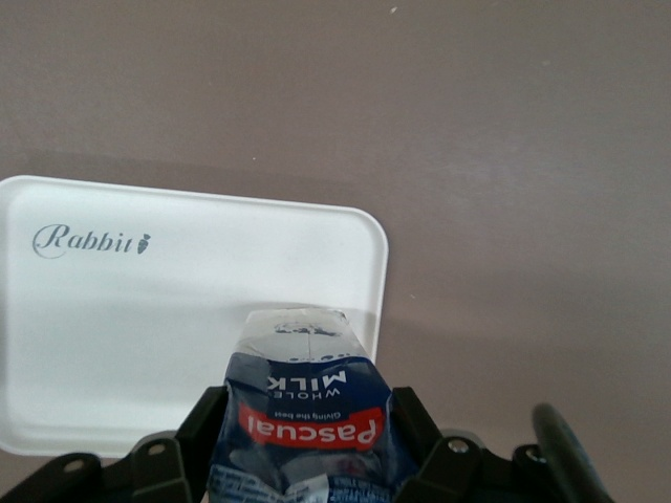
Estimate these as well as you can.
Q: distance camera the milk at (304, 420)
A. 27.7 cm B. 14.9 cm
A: B
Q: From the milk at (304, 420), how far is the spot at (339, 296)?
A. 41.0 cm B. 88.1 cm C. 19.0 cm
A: C
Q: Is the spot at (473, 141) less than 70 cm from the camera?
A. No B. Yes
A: B
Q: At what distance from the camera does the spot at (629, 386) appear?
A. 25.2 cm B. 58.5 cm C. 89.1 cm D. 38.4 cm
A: D
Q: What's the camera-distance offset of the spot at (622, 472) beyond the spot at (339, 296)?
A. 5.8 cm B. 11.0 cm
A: A
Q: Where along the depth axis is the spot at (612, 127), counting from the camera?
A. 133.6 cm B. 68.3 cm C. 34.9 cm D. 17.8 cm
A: C
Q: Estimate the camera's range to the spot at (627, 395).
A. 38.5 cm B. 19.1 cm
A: A
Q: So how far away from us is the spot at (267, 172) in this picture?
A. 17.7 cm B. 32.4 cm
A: B
